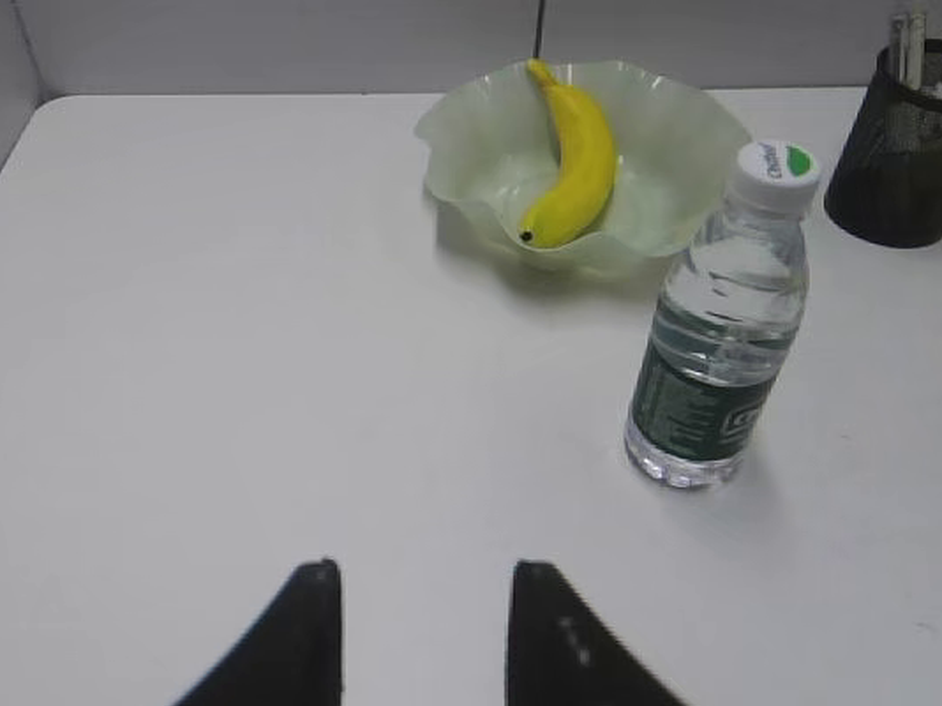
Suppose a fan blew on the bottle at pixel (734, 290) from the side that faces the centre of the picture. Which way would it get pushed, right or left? Right
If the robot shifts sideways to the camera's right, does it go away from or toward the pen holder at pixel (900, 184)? Toward
